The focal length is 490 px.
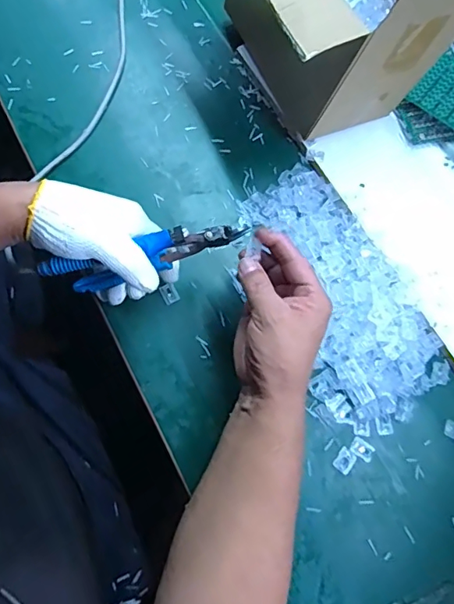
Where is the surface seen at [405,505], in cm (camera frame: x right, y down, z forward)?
(16.4, 18.6, 51.6)

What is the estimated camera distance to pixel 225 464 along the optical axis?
440mm

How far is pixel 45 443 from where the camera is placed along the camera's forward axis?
0.561m

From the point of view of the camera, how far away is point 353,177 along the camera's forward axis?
575 millimetres

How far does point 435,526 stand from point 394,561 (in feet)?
0.170

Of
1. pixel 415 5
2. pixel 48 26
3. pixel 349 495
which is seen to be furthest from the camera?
pixel 48 26

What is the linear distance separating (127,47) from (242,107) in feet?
0.561

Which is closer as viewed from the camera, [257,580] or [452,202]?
[257,580]

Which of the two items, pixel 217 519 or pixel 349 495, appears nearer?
pixel 217 519

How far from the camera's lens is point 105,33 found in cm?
57.3

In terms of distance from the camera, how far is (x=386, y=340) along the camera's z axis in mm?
512

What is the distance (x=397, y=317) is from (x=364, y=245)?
0.081 meters

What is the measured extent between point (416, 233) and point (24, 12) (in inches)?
22.41

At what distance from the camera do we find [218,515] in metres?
0.427

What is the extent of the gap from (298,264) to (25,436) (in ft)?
1.176

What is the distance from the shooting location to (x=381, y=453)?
52.0 cm

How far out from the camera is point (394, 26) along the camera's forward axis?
0.415m

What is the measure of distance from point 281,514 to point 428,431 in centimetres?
19.5

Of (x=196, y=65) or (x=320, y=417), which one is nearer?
(x=320, y=417)

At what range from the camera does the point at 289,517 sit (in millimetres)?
430

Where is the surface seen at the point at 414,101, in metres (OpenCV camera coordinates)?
(0.227, -0.245, 0.588)

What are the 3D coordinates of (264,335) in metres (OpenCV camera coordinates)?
(0.029, 0.025, 0.415)

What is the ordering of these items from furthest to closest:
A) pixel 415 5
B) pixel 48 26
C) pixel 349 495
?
pixel 48 26 → pixel 349 495 → pixel 415 5
